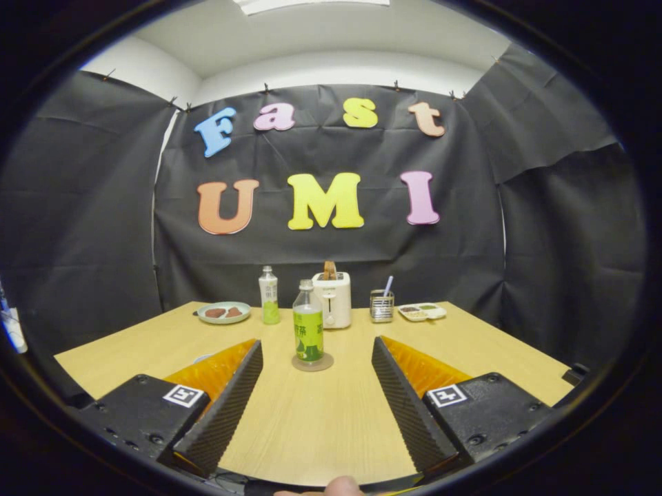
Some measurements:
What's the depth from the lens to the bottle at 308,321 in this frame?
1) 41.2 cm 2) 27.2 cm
1

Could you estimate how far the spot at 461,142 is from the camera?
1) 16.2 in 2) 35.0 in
2

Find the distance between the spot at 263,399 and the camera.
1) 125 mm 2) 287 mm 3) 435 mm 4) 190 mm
2

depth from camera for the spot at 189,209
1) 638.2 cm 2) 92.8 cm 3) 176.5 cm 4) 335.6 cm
2

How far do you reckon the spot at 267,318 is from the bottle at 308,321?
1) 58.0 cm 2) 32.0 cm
2

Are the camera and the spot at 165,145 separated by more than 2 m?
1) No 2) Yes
1

